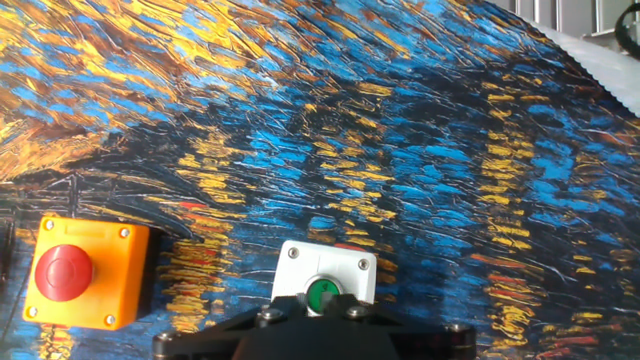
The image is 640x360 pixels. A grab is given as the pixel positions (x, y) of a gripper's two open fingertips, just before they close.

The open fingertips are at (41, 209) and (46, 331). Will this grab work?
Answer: Yes

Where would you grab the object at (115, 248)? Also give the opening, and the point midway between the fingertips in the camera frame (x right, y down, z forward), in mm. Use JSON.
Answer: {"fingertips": [[23, 266], [147, 276]], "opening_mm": 90, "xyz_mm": [-174, 70, 332]}

